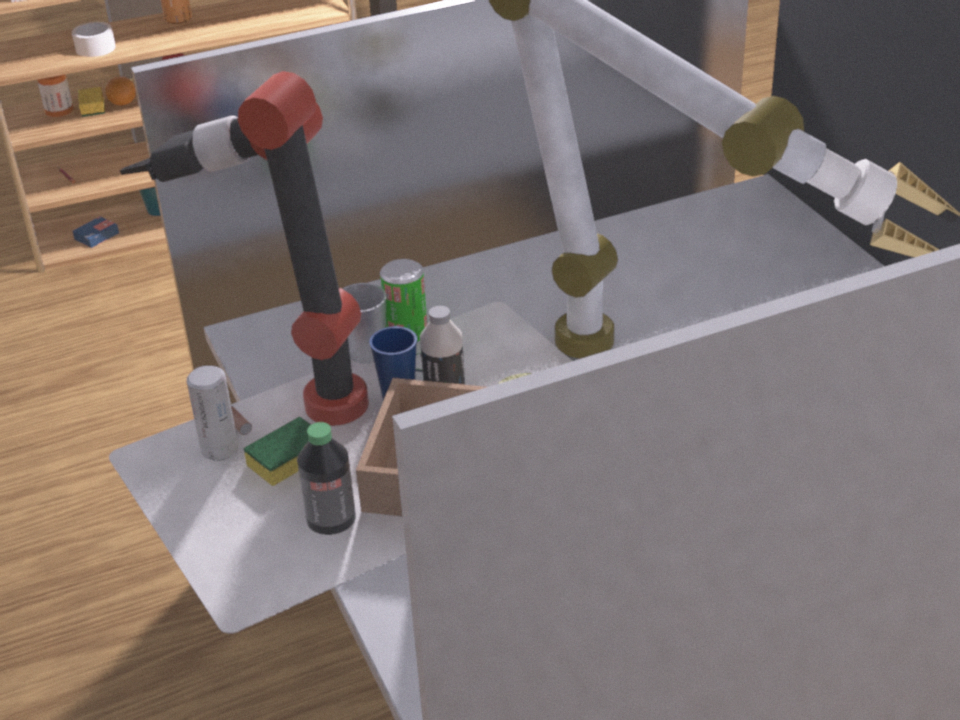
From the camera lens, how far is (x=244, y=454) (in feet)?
6.529

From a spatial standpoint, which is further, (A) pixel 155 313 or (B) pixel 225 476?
(A) pixel 155 313

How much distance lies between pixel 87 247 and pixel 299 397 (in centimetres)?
171.5

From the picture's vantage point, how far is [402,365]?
2.046 meters

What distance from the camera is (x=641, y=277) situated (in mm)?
2348

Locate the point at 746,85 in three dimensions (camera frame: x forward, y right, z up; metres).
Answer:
(4.255, 0.795, 0.818)

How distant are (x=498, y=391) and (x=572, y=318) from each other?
916 millimetres

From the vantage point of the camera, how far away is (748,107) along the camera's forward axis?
66.47 inches

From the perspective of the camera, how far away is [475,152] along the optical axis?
2.479 meters

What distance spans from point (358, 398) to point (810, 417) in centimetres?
80.8

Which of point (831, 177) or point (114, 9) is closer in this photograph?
point (831, 177)

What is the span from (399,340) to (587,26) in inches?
21.36

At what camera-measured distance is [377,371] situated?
206.9 centimetres

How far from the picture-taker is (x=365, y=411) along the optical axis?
208.4 centimetres

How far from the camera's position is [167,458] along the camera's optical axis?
2024mm

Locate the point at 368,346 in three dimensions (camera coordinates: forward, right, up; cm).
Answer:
(216.2, -16.9, 2.0)

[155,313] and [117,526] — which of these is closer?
[117,526]
